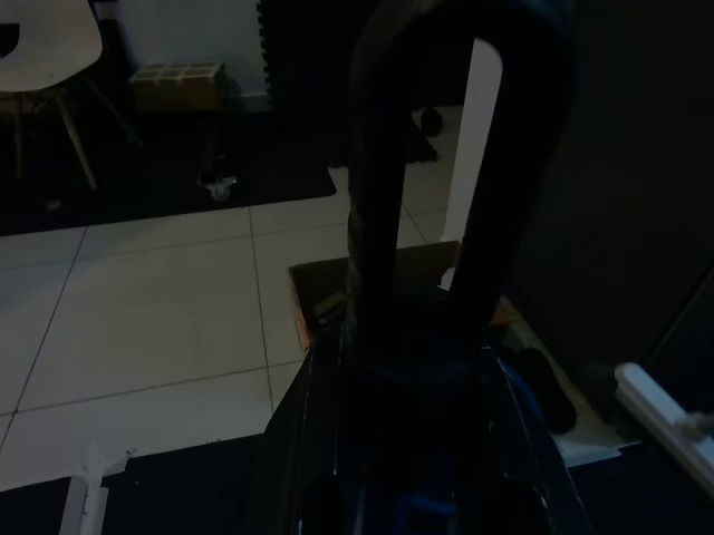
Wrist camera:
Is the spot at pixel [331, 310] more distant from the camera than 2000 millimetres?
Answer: no
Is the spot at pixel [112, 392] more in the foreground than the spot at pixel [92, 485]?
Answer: no
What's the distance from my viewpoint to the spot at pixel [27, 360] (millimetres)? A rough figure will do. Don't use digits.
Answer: one thousand forty-six millimetres
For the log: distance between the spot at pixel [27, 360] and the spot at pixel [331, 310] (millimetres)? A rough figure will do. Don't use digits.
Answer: seven hundred twenty-five millimetres
